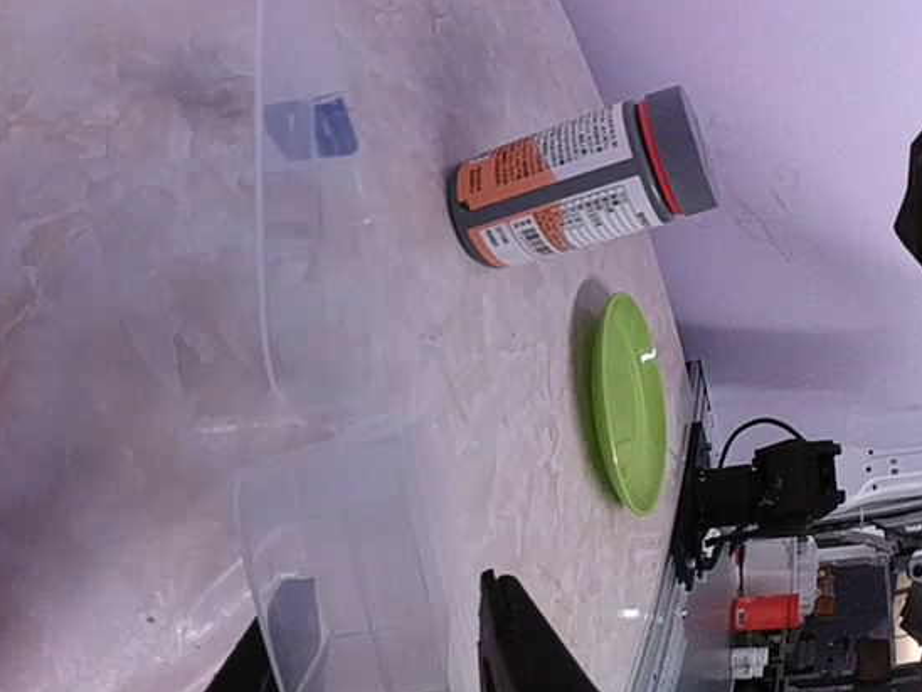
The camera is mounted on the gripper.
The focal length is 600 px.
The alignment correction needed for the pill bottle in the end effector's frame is 3.3in right and 1.7in up.
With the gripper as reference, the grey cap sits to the right.
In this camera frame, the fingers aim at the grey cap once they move up.
